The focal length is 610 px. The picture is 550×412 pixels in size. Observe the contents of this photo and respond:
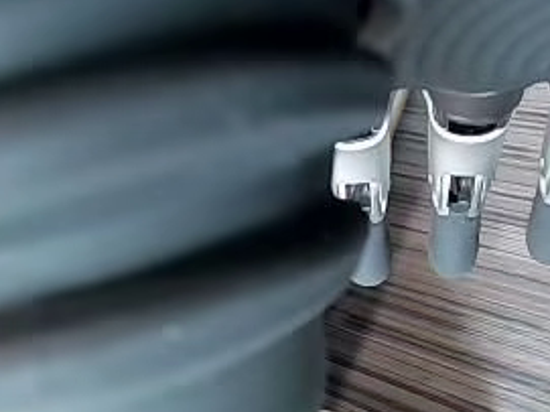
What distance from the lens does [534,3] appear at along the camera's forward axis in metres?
0.08

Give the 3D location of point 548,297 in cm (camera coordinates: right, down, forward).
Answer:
(26.4, 8.5, 55.4)

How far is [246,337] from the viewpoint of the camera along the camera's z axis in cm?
6.1

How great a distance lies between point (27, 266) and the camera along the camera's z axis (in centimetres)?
5.8

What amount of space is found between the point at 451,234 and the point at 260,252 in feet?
0.41

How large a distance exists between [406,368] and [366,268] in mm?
514

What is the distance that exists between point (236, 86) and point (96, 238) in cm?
1.8

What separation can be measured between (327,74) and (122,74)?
1.9 cm

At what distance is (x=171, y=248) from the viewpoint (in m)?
0.06

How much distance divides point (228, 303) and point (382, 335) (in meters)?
0.63

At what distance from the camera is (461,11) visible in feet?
0.25

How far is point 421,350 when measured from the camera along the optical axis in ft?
2.04

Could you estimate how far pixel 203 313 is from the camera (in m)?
0.06

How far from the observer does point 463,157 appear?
152mm

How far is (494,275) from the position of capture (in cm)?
59.9

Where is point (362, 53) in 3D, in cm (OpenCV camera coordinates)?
(0.9, -1.6, 6.7)

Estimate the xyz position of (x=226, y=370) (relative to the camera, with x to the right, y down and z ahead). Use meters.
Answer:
(-0.005, 0.016, 0.062)
